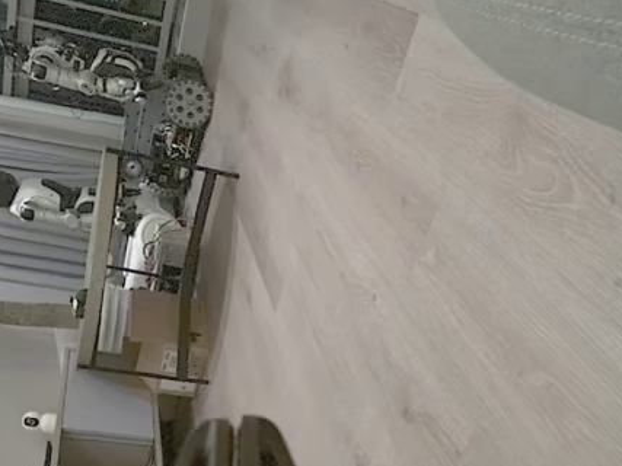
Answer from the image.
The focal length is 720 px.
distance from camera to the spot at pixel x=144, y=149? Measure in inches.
~146.0 inches
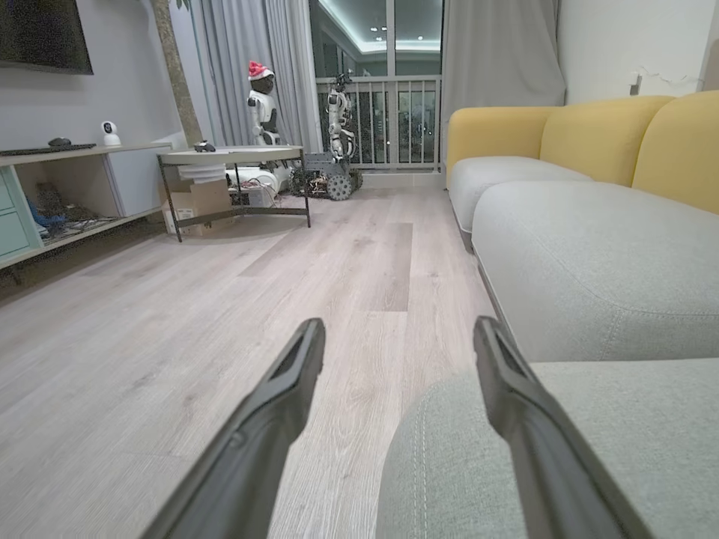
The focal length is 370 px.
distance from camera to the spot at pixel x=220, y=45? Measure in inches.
~127.1 inches
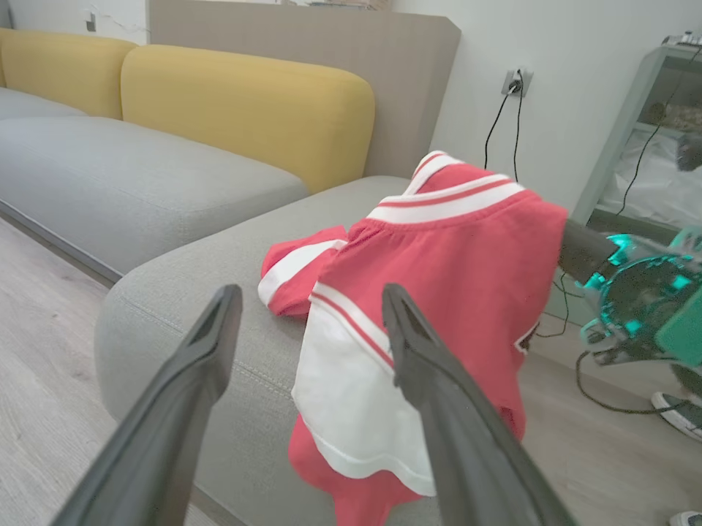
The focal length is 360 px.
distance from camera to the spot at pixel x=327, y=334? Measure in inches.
~9.5 inches
